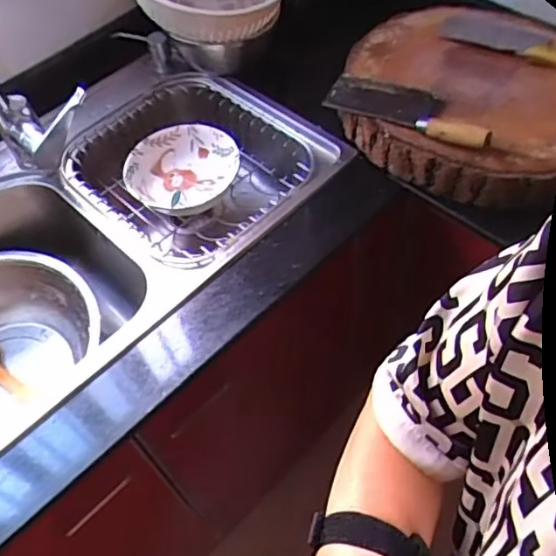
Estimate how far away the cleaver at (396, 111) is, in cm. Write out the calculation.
Edge pixels: (332, 86), (491, 133)
Physical span ≈ 22.5 cm
Span in the image = √((491 - 332)² + (133 - 86)²) = 166 px
Focal length ≈ 590 px
Distance = focal length × physical span / span in the image = 590 × 22.5 / 166 = 80.0 cm
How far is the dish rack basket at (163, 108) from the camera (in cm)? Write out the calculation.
Edge pixels: (117, 109), (252, 225)
Physical span ≈ 28.6 cm
Span in the image = √((252 - 117)² + (225 - 109)²) = 178 px
Distance = focal length × physical span / span in the image = 590 × 28.6 / 178 = 94.8 cm
